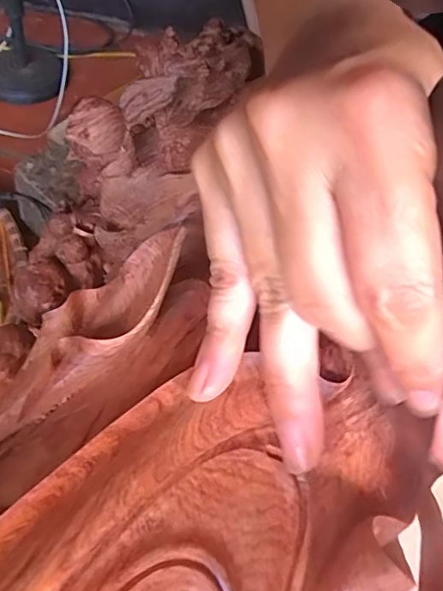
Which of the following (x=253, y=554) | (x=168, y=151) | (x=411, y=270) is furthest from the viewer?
(x=168, y=151)

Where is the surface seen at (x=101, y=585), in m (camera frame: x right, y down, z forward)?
(-0.025, 0.060, 0.114)

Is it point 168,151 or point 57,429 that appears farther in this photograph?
point 168,151

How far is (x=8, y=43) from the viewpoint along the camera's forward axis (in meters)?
0.622

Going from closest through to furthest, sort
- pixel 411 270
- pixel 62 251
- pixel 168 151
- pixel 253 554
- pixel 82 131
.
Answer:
pixel 411 270, pixel 253 554, pixel 82 131, pixel 168 151, pixel 62 251

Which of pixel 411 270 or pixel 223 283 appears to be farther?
pixel 223 283

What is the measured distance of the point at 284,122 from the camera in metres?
0.118

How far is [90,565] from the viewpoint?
115 mm

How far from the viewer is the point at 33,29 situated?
0.682 m

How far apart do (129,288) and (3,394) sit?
2.28 inches

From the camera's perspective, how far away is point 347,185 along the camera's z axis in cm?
11.8

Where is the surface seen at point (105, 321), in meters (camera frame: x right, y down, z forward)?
(-0.044, 0.010, 0.194)

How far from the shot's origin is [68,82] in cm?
62.3

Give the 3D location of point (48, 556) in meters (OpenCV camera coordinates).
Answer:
(-0.037, 0.055, 0.114)

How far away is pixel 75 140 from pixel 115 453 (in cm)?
15.1

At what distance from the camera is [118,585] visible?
0.115m

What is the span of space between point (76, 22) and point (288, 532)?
75.0 cm

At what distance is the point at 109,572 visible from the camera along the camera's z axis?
11.6 centimetres

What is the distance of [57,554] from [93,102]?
0.616ft

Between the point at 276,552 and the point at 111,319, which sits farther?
the point at 111,319

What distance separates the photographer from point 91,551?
11.7 centimetres

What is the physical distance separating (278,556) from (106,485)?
49 millimetres
